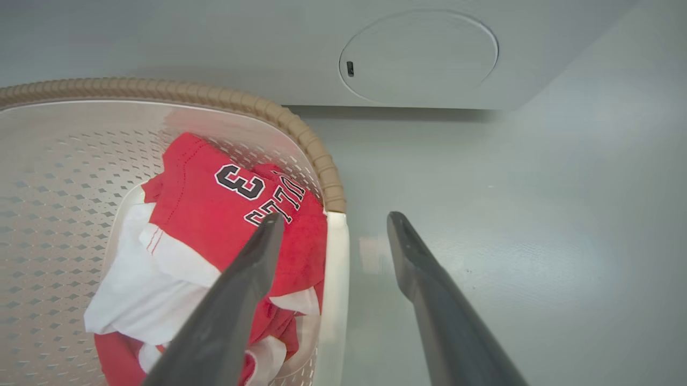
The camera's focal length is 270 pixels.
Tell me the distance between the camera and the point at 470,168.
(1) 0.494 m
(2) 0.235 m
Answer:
2
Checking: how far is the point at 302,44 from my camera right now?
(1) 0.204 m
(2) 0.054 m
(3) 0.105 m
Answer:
1
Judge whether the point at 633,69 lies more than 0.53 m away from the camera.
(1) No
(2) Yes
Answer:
1
